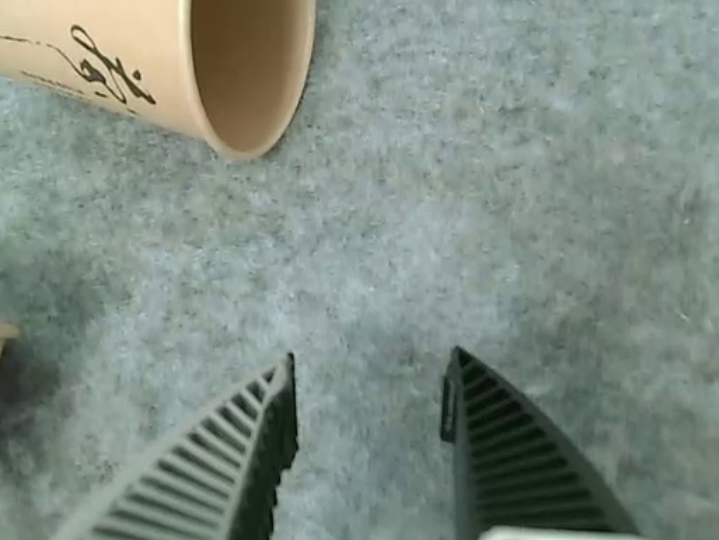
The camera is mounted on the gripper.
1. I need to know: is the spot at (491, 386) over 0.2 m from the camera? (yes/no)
no
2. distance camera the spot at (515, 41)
roughly 0.21 m
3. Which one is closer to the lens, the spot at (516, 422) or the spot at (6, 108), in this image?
the spot at (516, 422)
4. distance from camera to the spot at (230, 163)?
roughly 0.20 m
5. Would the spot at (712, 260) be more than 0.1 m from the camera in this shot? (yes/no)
yes
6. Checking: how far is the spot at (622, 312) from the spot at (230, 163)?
roughly 0.12 m
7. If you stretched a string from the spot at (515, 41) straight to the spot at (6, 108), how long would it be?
roughly 0.17 m
